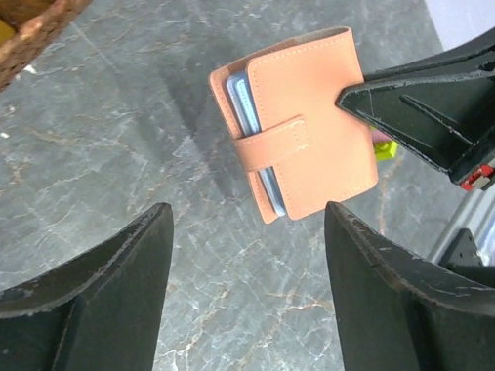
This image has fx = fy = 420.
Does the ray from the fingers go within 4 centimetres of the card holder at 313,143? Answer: No.
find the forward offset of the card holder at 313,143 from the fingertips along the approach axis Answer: Roughly 8.7 centimetres.
